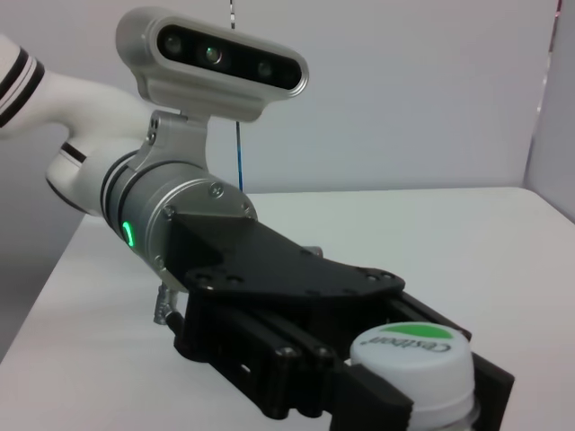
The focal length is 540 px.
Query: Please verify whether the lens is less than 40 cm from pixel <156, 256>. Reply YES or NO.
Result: YES.
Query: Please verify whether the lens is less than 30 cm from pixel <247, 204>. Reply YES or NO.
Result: YES.
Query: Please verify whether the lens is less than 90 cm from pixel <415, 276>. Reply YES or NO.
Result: YES.
